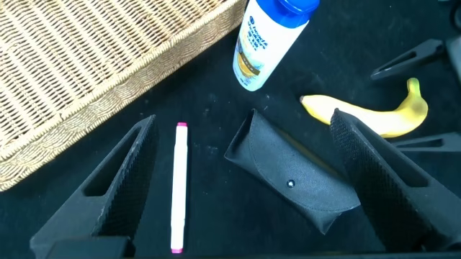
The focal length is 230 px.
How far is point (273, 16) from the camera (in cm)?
17.9
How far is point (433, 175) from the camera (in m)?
0.33
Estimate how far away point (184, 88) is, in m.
0.31
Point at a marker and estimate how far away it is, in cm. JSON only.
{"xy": [180, 164], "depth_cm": 28.5}
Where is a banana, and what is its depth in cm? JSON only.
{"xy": [392, 123], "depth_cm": 30.2}
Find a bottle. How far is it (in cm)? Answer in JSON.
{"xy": [276, 18], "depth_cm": 17.9}
